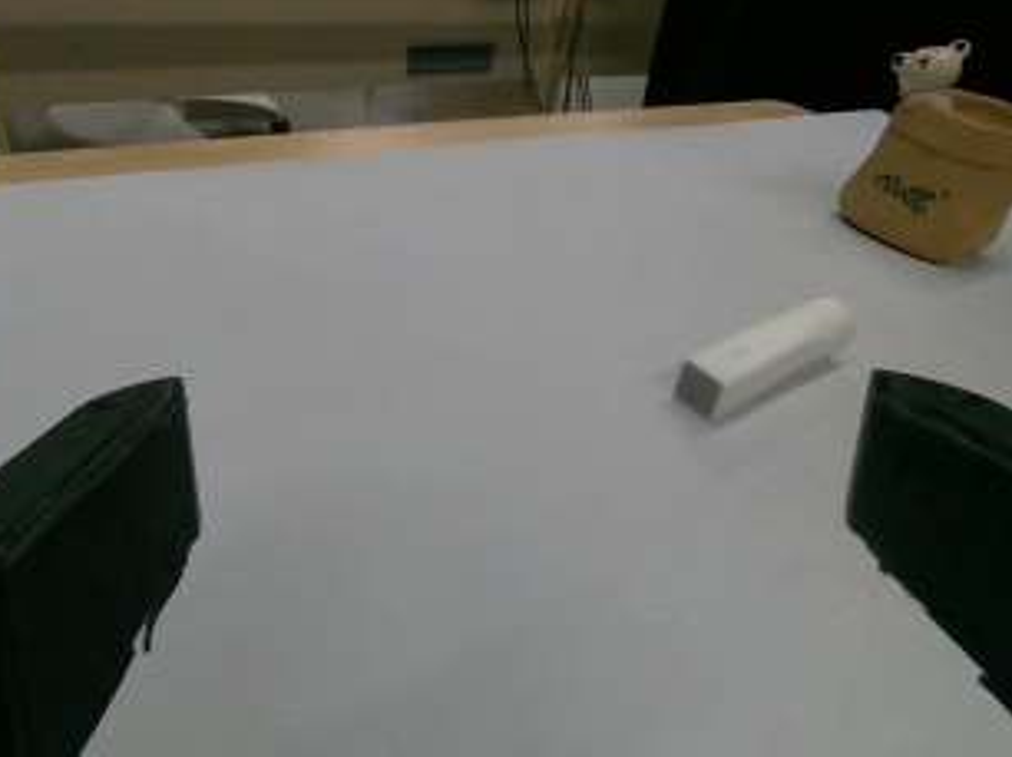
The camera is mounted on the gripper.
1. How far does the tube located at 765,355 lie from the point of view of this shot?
That's 272 mm.
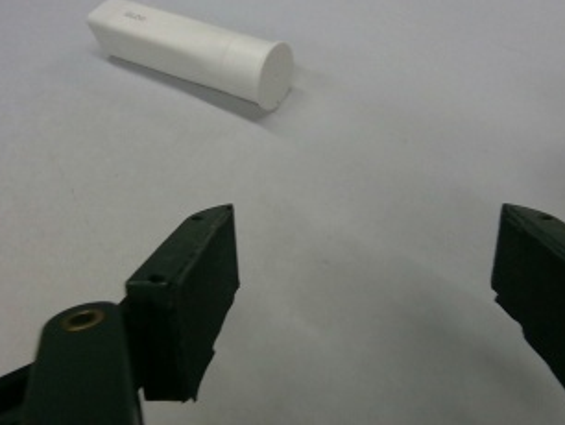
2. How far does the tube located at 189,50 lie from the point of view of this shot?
That's 155 mm.
